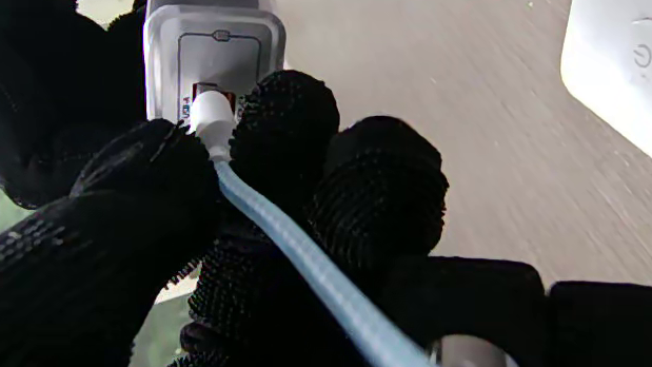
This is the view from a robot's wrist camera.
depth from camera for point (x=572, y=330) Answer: ~6.5cm.
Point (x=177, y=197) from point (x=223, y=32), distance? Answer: ~7.3cm.
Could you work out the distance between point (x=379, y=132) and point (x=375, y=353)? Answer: ~4.3cm.
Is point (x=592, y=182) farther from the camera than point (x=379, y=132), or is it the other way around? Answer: Point (x=592, y=182).
